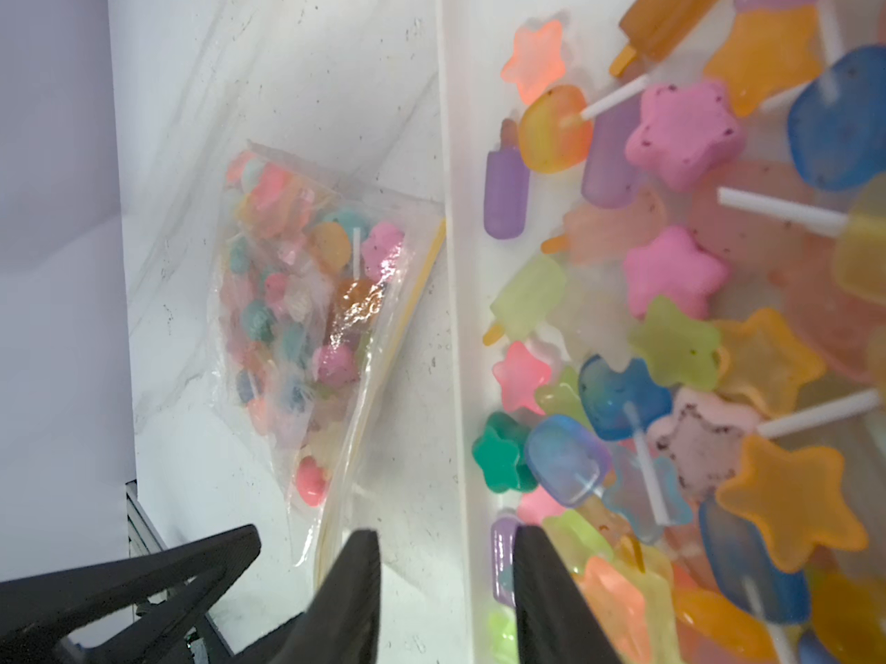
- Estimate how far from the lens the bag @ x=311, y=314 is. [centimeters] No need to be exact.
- Roughly 23 cm.
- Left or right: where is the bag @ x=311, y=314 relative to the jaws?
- My answer: left.
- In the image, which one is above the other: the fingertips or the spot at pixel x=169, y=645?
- In the image, the fingertips are above the spot at pixel x=169, y=645.
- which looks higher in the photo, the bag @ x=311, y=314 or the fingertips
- The bag @ x=311, y=314 is higher in the photo.
